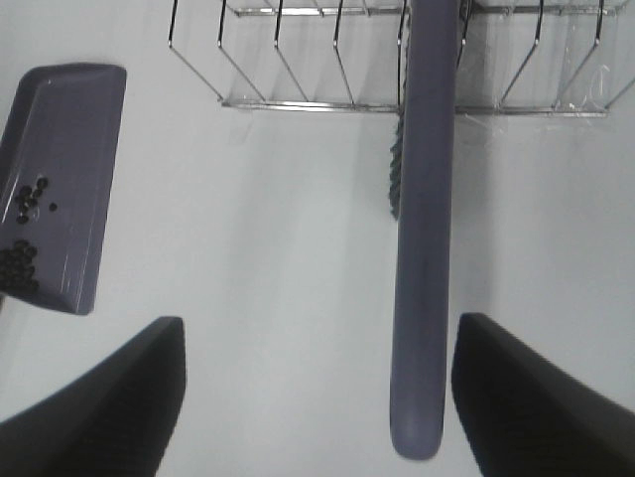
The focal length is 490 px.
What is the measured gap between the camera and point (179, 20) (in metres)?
0.440

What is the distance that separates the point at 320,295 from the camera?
400 mm

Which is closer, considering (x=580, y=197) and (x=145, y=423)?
(x=145, y=423)

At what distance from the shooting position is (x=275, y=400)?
0.401 m

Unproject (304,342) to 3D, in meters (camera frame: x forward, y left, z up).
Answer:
(0.399, 0.011, -0.097)

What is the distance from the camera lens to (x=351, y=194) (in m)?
0.402

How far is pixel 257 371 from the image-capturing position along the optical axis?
0.405 meters

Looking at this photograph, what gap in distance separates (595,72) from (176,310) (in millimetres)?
380

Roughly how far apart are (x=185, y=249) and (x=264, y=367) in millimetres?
119

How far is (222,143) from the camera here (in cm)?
42.5

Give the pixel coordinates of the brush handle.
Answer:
(422, 299)

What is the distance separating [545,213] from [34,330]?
43.9 centimetres

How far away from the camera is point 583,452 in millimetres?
68

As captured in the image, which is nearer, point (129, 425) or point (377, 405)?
point (129, 425)

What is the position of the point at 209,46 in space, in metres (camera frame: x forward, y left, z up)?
(0.433, 0.094, 0.152)

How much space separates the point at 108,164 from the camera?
0.442 meters

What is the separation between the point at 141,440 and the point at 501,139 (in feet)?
1.165

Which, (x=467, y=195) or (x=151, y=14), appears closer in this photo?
(x=467, y=195)
